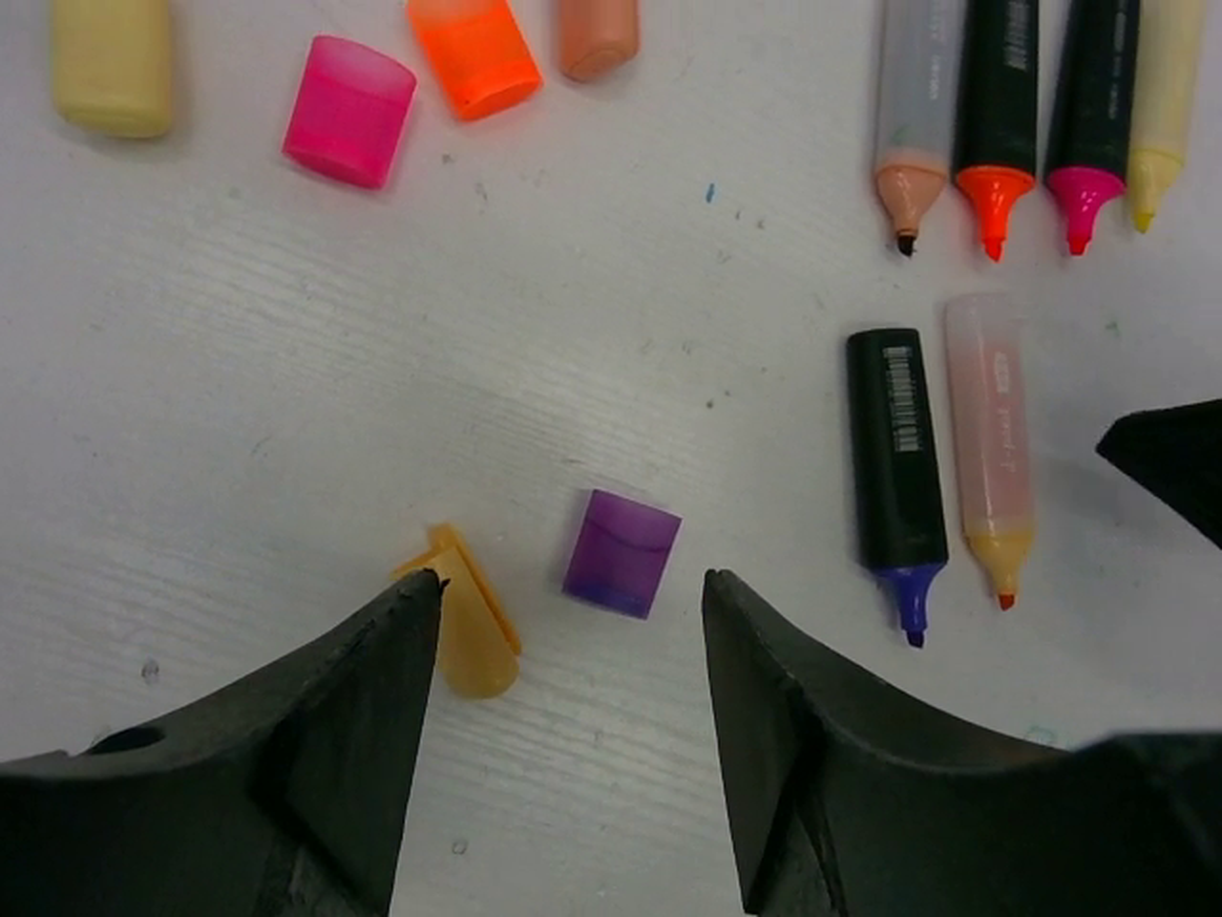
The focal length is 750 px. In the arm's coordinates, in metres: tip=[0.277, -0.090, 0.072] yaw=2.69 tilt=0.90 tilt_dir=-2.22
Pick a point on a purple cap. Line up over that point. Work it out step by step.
Purple cap: at (625, 539)
Spot straight below the gripper: (537, 558)
Gap right in the picture: about 0.022 m
Gap up in the picture: about 0.005 m
Picture right, in the arm's axes = (cos(yaw), sin(yaw)) = (cos(2.69), sin(2.69)) = (-0.900, 0.436)
Picture up, in the arm's axes = (-sin(yaw), cos(yaw)) = (-0.436, -0.900)
Move = gap right * picture right + gap up * picture up = 0.022 * (-0.900, 0.436) + 0.005 * (-0.436, -0.900) = (-0.022, 0.005) m
New position = tip + move = (0.277, -0.090) + (-0.022, 0.005) = (0.255, -0.085) m
Distance to move = sqrt((-0.022)^2 + 0.005^2) = 0.023 m
Lined up to begin with (within 0.02 m)? 0.023 >= 0.02, so no
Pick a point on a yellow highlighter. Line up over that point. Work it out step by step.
Yellow highlighter: at (1156, 119)
Spot straight below the gripper: (537, 558)
Gap right in the picture: about 0.212 m
Gap up in the picture: about 0.147 m
Picture right, in the arm's axes = (cos(yaw), sin(yaw)) = (cos(2.69), sin(2.69)) = (-0.900, 0.436)
Picture up, in the arm's axes = (-sin(yaw), cos(yaw)) = (-0.436, -0.900)
Move = gap right * picture right + gap up * picture up = 0.212 * (-0.900, 0.436) + 0.147 * (-0.436, -0.900) = (-0.255, -0.040) m
New position = tip + move = (0.277, -0.090) + (-0.255, -0.040) = (0.022, -0.130) m
Distance to move = sqrt((-0.255)^2 + (-0.040)^2) = 0.258 m
Lined up to begin with (within 0.02 m)? 0.258 >= 0.02, so no
